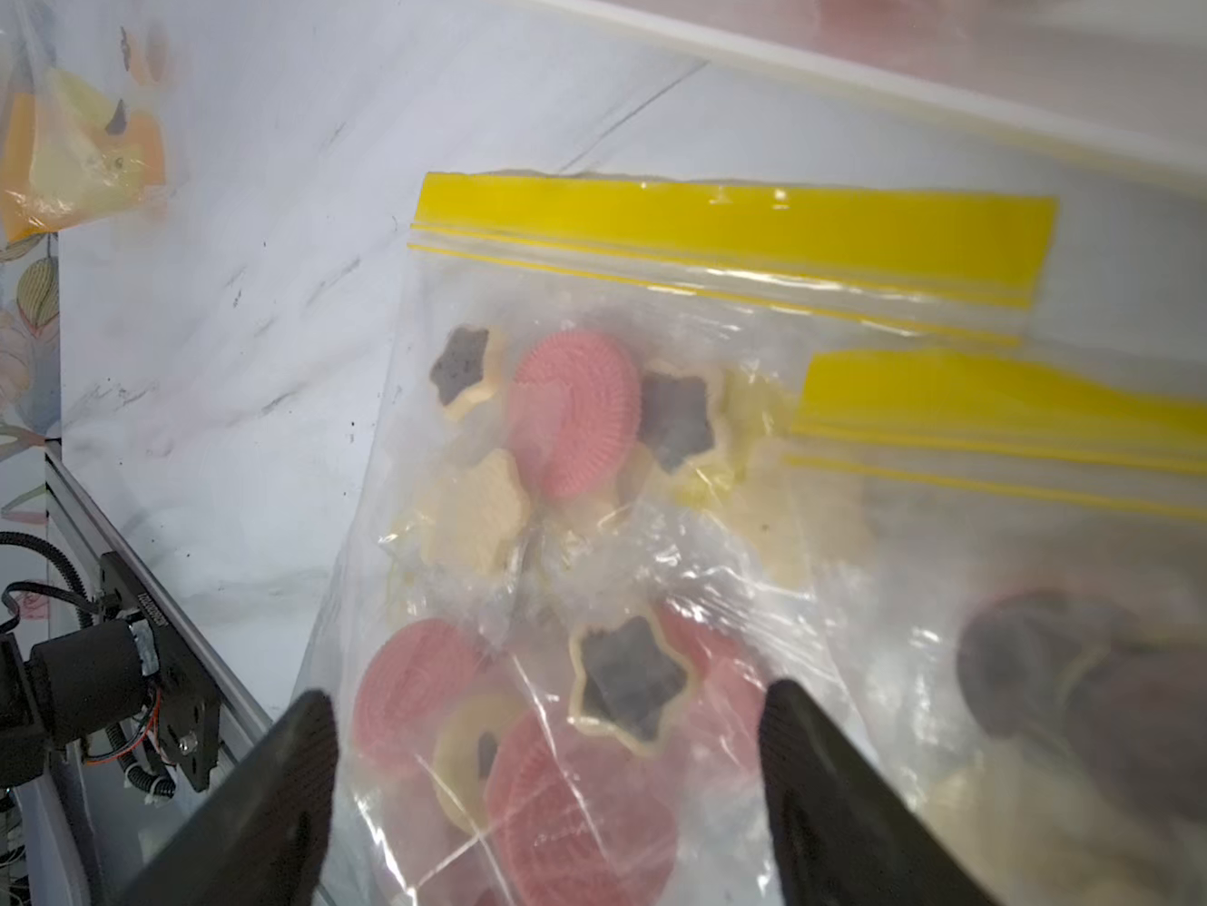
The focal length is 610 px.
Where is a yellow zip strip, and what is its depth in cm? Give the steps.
Location: (555, 270)
Edge pixels: (413, 250), (1019, 344)
Apparent size = √((1019 − 413)² + (344 − 250)²) = 613 px
Real size ≈ 17.5 cm
Depth = focal length × real size ÷ apparent size = 610 × 17.5 ÷ 613 = 17.4 cm
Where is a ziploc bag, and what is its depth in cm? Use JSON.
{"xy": [568, 610], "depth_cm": 18.1}
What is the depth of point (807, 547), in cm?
13.9
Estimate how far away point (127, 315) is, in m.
0.437
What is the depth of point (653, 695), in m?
0.162
